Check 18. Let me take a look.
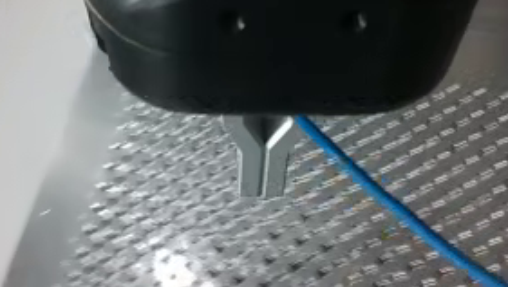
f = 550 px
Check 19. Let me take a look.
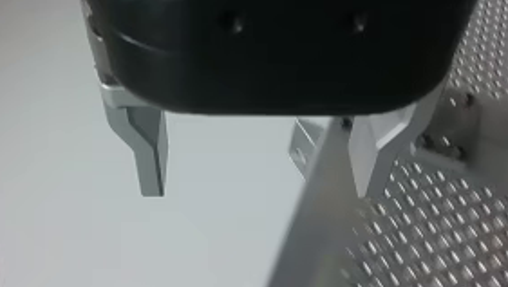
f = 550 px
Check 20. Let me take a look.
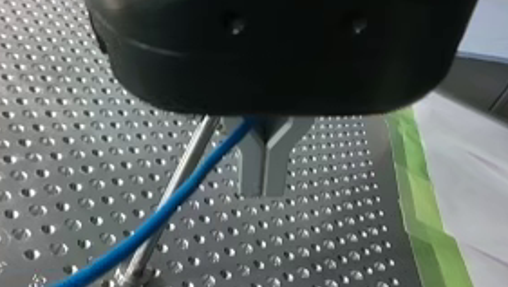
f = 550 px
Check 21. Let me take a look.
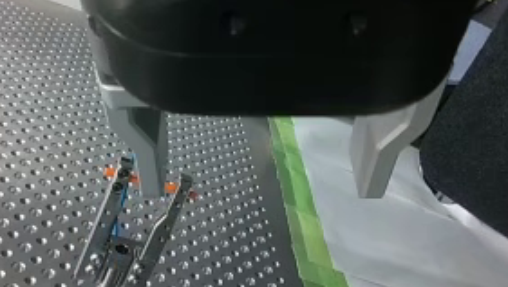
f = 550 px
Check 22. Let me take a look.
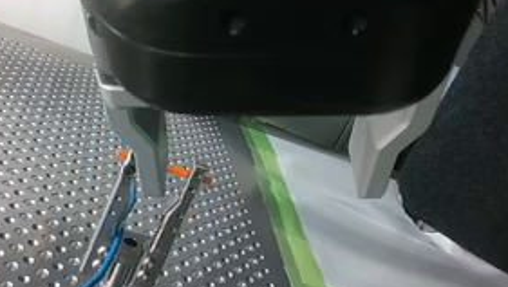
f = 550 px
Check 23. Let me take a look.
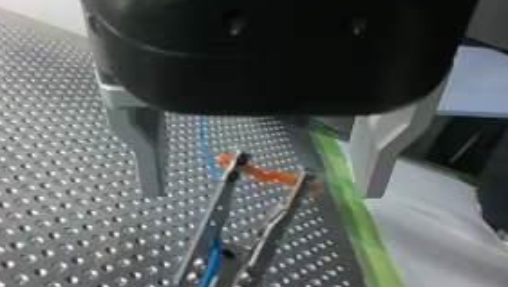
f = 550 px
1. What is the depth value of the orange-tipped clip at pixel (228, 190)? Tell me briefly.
Maybe 19.3 centimeters.
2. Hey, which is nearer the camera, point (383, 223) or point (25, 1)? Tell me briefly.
point (383, 223)
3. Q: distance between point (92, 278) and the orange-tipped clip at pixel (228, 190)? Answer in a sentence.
They're about 20.2 centimeters apart.
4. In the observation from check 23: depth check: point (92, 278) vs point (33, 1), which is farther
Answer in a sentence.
That's point (33, 1).
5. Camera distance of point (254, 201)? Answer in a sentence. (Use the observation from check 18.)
It's about 43.7 centimeters away.
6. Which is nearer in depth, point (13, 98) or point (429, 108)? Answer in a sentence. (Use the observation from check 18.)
Point (429, 108) is nearer.
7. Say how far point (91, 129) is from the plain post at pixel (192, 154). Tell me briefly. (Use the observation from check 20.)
roughly 15.7 centimeters
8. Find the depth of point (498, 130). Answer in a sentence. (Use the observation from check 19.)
It's about 54.1 centimeters away.
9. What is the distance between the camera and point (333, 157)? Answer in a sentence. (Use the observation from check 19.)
It's roughly 48.9 centimeters from the lens.
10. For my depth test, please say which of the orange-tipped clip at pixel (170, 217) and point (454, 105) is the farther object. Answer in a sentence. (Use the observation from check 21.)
It would be point (454, 105).
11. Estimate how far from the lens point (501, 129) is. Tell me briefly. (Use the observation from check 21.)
About 81.7 centimeters from the camera.
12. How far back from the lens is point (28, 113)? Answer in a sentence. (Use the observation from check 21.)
The depth is 52.5 centimeters.
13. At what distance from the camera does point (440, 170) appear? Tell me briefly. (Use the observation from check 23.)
91.1 centimeters.
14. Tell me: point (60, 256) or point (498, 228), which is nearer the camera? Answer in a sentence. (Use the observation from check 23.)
It's point (60, 256).
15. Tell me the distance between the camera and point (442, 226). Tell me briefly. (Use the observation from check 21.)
Around 76.2 centimeters.
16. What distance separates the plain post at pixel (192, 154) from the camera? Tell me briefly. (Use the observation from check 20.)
About 23.7 centimeters.
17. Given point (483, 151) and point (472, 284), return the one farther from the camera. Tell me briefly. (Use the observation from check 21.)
Point (483, 151), by depth.
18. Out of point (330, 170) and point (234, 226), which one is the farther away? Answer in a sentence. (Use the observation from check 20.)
Point (330, 170), it's more distant.
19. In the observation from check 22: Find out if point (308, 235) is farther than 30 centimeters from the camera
Yes
